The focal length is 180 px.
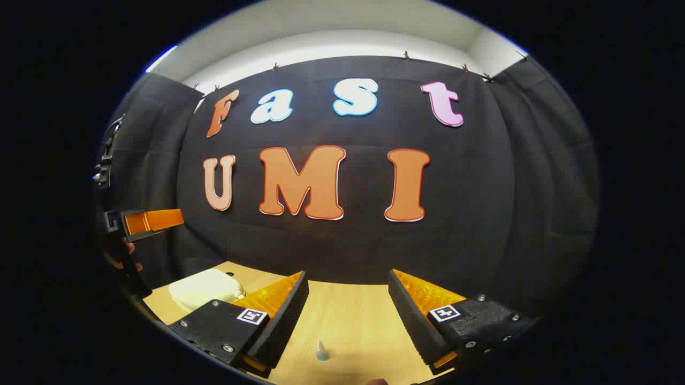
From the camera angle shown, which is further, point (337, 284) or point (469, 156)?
point (337, 284)

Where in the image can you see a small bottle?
(321, 350)

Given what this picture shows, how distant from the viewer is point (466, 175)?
21.06 inches

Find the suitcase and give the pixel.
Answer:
(206, 287)

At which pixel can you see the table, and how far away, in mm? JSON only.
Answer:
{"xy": [352, 316], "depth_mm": 438}

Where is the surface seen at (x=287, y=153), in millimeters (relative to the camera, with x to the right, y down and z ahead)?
(-222, -200, 639)

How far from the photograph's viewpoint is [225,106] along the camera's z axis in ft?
2.22

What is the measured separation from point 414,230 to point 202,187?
1067 mm

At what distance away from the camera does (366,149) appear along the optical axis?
59.2 cm

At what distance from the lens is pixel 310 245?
0.65 metres

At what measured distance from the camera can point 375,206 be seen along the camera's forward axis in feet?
1.96

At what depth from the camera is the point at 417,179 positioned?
569mm

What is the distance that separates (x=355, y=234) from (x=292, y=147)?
0.45m

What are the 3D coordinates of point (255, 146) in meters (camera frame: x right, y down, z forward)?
(-0.388, -0.259, 0.663)

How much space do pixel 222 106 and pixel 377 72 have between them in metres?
0.87

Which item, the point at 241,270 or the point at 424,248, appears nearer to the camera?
the point at 424,248

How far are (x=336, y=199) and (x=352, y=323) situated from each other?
49.1 cm

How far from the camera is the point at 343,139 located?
603 mm

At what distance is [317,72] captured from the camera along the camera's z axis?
60.8 centimetres
